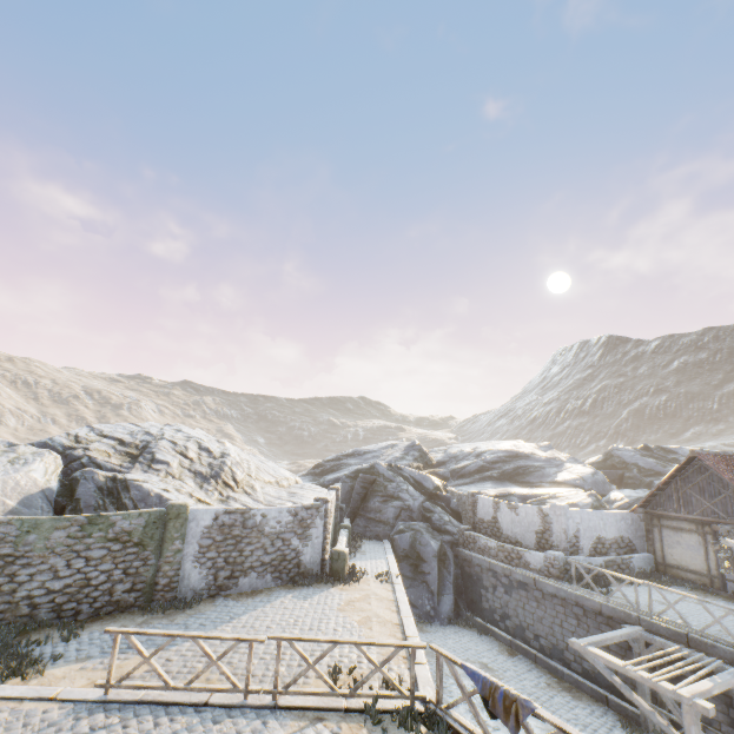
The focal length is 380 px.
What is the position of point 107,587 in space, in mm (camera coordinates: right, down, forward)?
(-8075, 6937, 11846)

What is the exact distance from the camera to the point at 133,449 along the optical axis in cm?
2112

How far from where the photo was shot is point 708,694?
30.8 ft

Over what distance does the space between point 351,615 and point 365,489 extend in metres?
14.1

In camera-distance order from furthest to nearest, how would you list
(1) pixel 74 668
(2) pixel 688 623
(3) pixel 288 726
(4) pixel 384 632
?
(2) pixel 688 623
(4) pixel 384 632
(1) pixel 74 668
(3) pixel 288 726

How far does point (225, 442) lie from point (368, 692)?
70.3ft

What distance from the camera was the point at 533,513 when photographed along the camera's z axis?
19394 mm

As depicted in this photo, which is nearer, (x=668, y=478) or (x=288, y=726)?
(x=288, y=726)

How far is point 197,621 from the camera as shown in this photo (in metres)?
11.5

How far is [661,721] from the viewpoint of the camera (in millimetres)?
9592

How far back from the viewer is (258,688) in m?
7.98

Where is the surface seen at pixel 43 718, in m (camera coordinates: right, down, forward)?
(-6.19, 6.75, 7.27)

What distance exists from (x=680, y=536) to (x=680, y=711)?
35.2 ft

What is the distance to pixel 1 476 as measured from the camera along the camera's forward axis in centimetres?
1306

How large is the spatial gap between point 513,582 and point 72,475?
68.4 feet

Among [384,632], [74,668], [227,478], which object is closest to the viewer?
[74,668]

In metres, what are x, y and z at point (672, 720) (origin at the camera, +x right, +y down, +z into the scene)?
(9.76, 11.37, 11.93)

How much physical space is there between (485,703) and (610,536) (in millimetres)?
15349

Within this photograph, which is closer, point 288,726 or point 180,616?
point 288,726

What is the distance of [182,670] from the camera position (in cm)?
895

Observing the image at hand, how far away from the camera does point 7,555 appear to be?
421 inches

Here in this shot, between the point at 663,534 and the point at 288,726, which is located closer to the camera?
the point at 288,726

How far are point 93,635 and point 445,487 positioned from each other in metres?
21.8
